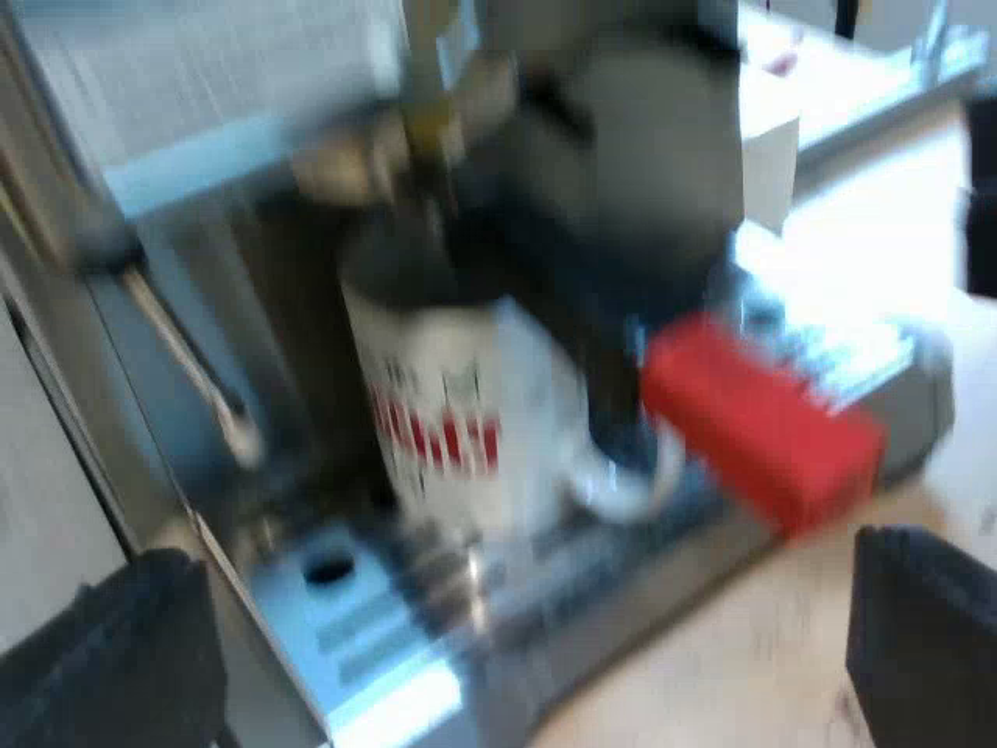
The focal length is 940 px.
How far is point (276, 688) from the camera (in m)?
0.303
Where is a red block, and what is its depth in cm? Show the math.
Location: (764, 421)
Edges: (645, 362), (864, 498)
Apparent size = sqrt((864 - 645)^2 + (498 - 362)^2) = 258 px
Actual size: about 4.8 cm
Distance from the camera = focal length * actual size / apparent size = 940 * 4.8 / 258 = 17.5 cm
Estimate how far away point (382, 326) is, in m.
0.288
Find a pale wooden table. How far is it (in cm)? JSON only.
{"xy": [748, 669], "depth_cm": 35.5}
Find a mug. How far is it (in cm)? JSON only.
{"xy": [452, 421], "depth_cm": 30.3}
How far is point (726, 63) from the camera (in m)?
0.365
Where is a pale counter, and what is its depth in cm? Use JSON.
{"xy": [873, 77], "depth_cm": 67.6}
